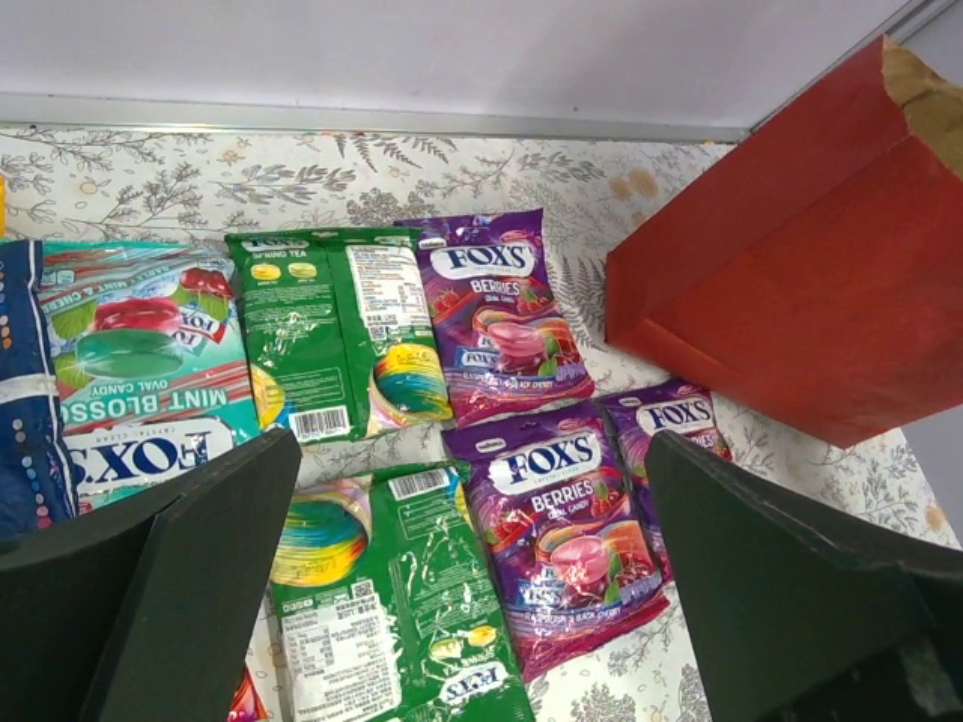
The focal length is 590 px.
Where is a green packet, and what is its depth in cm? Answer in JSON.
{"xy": [385, 602], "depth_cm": 33.2}
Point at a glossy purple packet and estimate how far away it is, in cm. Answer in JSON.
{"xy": [677, 405], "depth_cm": 51.3}
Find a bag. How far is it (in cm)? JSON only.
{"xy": [793, 286], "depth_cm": 40.6}
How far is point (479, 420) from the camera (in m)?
0.444
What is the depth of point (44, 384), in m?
0.299
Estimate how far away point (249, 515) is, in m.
0.120
